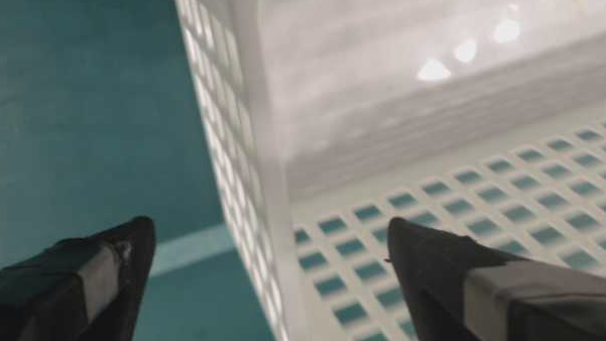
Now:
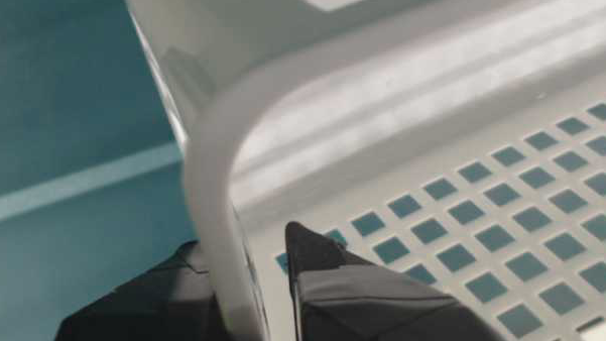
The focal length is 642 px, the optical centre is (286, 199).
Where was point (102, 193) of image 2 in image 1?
[161, 273]
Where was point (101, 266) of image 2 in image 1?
out of view
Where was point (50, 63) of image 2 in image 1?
[99, 86]
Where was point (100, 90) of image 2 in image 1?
[169, 128]
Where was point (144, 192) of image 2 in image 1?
[220, 271]
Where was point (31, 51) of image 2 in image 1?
[70, 69]
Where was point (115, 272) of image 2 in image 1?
out of view
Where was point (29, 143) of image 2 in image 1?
[60, 204]
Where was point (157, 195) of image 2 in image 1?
[238, 276]
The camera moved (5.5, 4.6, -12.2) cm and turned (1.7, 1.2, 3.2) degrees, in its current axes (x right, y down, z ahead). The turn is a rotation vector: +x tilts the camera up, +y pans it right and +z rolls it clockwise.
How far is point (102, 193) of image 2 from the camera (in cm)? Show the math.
Same point in image 1: (161, 273)
Lens distortion: small
With the camera's turn undone = (161, 273) rotated by (-1.7, -1.2, -3.2) degrees = (151, 300)
Shift in y = 300 − 193 = 107 px
Pixels from centre = 300 − 199 = 101 px
Depth = (focal length × move down − pixels from centre × move ahead) ÷ shift = (642 × 4.6 − 101 × (-12.2)) ÷ 107 = (2953.2 − (-1232.2)) ÷ 107 = 4185.4 ÷ 107 = 39.1 cm
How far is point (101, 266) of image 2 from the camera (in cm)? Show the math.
Same point in image 1: out of view, so can't triangulate
Depth ≈ 40.2 cm
